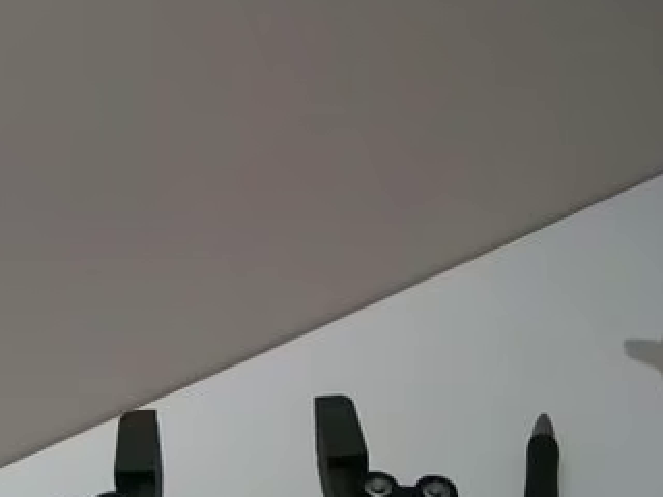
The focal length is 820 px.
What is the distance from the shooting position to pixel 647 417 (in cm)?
34.9

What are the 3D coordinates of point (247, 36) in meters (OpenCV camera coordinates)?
(-0.036, -0.091, 0.343)

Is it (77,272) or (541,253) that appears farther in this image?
(541,253)

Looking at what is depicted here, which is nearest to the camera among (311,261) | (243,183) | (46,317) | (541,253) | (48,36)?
(48,36)

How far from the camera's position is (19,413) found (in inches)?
13.49

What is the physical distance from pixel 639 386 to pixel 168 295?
20.1 centimetres

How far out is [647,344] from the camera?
38.8 cm

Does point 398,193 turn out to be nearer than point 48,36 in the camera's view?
No

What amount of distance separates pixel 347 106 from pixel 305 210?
0.172ft

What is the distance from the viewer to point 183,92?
33.5cm

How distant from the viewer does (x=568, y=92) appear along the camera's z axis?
0.459m

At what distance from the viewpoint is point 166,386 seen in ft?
1.250

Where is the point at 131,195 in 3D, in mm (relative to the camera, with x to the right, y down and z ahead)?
(-85, -22, 338)

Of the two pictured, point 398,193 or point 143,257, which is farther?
point 398,193

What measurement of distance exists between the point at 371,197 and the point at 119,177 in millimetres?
133

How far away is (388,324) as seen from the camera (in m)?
0.414

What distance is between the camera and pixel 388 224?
0.423 meters

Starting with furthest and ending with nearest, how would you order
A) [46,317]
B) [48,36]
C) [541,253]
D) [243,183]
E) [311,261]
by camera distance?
1. [541,253]
2. [311,261]
3. [243,183]
4. [46,317]
5. [48,36]

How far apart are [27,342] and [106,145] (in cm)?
9.0

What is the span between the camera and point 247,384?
0.381 meters

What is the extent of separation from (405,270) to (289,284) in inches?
2.78

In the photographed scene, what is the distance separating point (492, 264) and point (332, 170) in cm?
11.3

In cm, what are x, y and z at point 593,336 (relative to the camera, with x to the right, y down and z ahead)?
(11.7, 3.9, 39.6)
